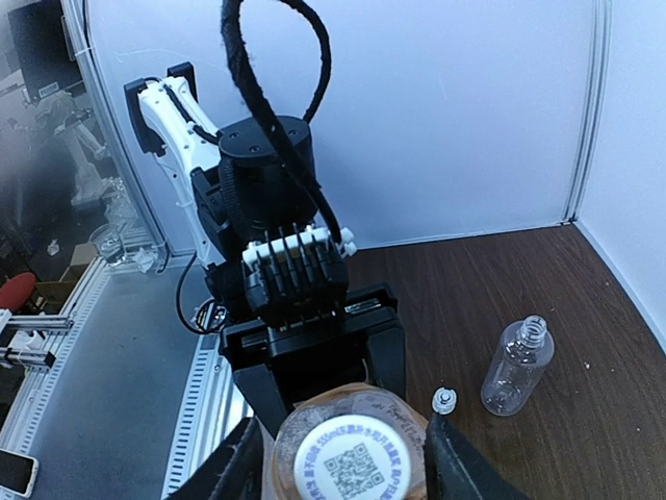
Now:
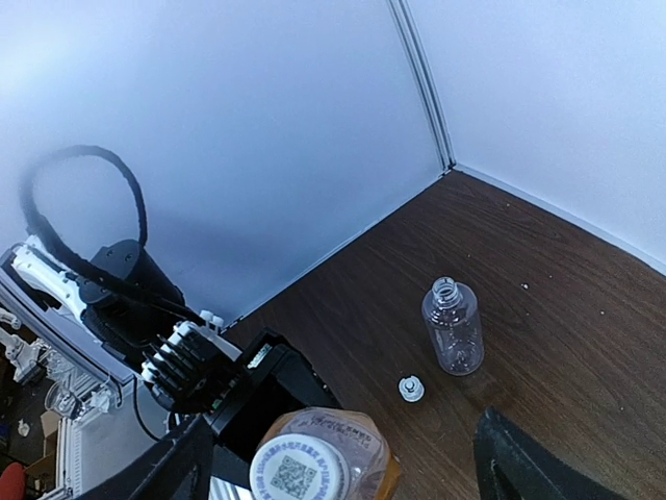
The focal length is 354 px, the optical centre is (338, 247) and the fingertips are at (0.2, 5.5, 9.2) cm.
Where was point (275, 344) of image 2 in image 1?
[385, 304]
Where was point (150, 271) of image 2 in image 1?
[305, 158]
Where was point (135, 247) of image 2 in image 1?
[303, 126]
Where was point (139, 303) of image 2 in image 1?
[295, 181]
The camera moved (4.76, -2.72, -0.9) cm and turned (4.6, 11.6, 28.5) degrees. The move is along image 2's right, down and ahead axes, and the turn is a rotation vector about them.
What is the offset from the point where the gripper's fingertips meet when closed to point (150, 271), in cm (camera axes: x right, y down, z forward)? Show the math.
Match in image 1: (305, 158)
Lens distortion: too large to triangulate
Depth ≈ 21.0 cm
Right of the camera ≈ -12.4 cm
Down from the camera ≈ 1.5 cm
Offset = (right, down, depth) - fingertips = (-12.4, 1.5, 21.0) - (0.2, 5.5, 9.2) = (-12.6, -4.0, 11.8) cm
Between the fingers? no
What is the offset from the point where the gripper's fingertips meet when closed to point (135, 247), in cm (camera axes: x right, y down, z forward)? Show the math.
Match in image 1: (303, 126)
Lens distortion: too large to triangulate
Depth ≈ 21.1 cm
Right of the camera ≈ -13.6 cm
Down from the camera ≈ 0.0 cm
Offset = (right, down, depth) - fingertips = (-13.6, 0.0, 21.1) - (0.2, 5.5, 9.2) = (-13.8, -5.5, 11.9) cm
Between the fingers? no
